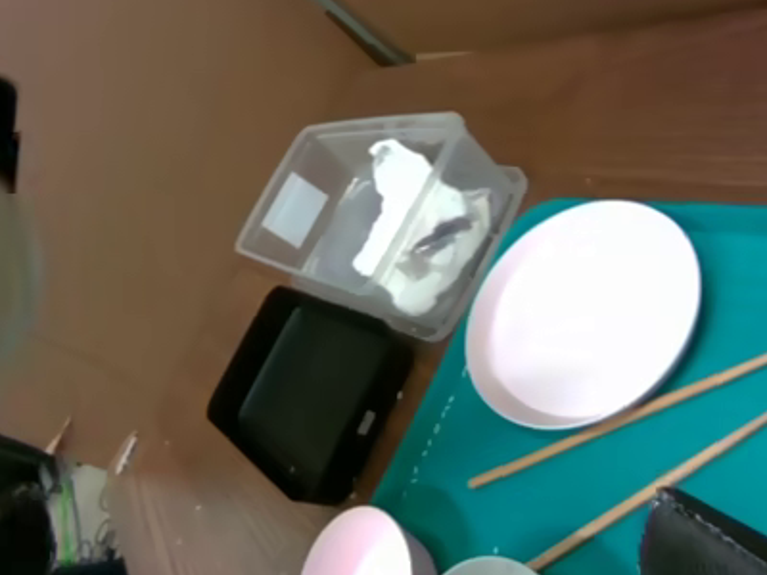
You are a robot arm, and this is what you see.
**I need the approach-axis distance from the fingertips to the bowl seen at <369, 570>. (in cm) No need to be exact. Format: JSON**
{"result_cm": 28}

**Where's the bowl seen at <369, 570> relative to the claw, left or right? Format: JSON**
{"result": "right"}

